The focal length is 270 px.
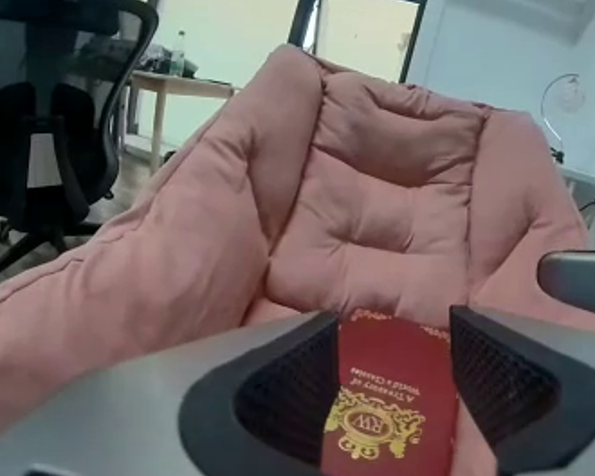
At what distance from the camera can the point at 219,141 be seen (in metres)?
0.391

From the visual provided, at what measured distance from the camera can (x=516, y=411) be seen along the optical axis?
62 mm

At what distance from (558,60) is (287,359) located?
1.988 meters

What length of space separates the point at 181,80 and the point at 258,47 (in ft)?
3.246

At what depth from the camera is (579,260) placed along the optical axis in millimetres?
80

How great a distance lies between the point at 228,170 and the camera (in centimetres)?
38.4

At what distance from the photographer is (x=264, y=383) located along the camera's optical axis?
0.084 meters

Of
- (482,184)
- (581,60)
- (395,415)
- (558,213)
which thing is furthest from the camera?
(581,60)

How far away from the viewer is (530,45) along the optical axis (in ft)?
3.007

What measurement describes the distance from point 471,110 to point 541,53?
136.8 centimetres

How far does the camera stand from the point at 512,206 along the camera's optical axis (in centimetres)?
36.9

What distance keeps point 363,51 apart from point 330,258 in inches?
71.00

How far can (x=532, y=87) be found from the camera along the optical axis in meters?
1.013

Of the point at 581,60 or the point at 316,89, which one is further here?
the point at 581,60

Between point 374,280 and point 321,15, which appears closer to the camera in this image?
point 374,280

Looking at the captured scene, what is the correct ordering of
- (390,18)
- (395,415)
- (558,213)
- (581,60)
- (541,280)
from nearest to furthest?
(541,280)
(395,415)
(558,213)
(581,60)
(390,18)

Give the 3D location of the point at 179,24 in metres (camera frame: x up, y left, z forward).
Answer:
(1.836, 1.238, 2.071)

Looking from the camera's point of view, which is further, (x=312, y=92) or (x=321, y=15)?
(x=321, y=15)

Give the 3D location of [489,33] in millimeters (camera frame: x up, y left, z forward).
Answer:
(1184, -1057, 1003)

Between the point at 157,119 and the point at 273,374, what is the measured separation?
58.85 inches

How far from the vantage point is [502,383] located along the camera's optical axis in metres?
0.070

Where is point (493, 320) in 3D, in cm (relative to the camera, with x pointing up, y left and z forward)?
(-3.7, -7.3, 8.9)

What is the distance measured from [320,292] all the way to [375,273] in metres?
0.103
